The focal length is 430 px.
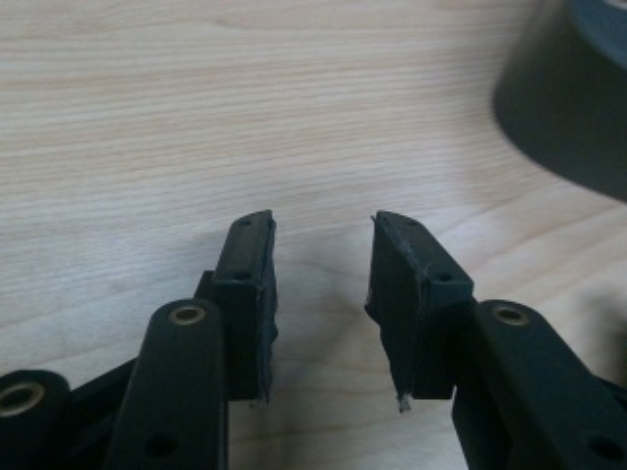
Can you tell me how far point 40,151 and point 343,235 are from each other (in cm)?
9.4

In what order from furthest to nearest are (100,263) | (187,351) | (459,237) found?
(459,237) > (100,263) > (187,351)

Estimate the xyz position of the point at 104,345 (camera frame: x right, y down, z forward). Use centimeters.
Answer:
(-5.1, 2.7, 10.0)

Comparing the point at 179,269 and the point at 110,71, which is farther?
the point at 110,71

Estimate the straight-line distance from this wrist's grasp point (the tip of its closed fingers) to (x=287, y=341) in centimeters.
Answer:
2.3

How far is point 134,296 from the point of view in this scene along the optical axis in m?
0.106

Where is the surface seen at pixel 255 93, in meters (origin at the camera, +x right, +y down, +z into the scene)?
(-0.020, -0.048, 0.143)

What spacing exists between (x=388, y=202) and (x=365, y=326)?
40 mm

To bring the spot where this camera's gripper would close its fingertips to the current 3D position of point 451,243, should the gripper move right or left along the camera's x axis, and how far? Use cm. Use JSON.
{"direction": "right", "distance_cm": 3.8}

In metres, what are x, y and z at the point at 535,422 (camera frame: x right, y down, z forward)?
(0.026, 0.022, 0.052)

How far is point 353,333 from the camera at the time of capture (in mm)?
111

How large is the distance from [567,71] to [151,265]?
12.7cm

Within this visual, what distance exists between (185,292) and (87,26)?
0.352ft

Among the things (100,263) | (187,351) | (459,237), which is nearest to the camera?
(187,351)

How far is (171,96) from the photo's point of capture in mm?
137

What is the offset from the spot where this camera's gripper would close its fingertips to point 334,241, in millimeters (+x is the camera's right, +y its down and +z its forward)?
(3, -5, 9)

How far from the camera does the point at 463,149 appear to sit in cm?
14.5

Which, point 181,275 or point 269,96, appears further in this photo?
point 269,96

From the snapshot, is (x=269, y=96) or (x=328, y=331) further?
(x=269, y=96)

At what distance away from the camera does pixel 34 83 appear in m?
0.131

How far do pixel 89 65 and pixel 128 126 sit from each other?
3.0cm

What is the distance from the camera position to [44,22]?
0.142m

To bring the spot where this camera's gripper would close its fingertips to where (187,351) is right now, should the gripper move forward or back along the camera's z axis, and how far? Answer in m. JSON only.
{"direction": "back", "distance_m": 0.052}

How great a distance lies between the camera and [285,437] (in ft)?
0.319

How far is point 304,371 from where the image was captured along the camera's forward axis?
105mm

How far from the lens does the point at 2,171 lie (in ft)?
0.380

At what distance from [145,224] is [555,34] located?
127mm
